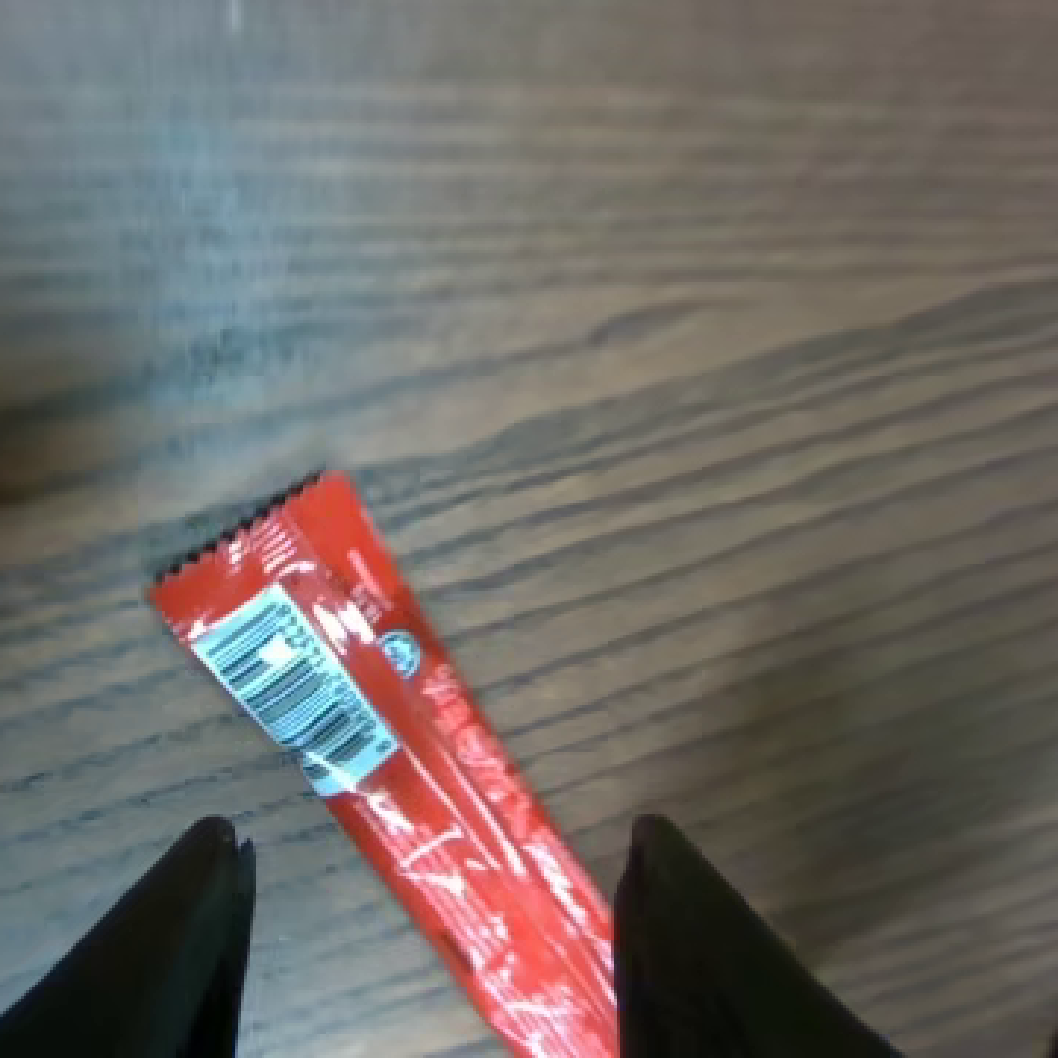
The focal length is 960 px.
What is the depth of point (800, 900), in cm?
20.0
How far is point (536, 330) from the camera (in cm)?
16.1
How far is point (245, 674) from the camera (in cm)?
14.9
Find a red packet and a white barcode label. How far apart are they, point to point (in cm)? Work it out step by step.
Red packet: at (286, 603), depth ≈ 14.9 cm
White barcode label: at (274, 662), depth ≈ 15.0 cm
Difference across the image ≈ 0.9 cm
Depth difference = 15.0 - 14.9 = 0.1 cm
Total distance = sqrt(difference across the image^2 + depth difference^2) = sqrt(0.9^2 + 0.1^2) = 0.9 cm
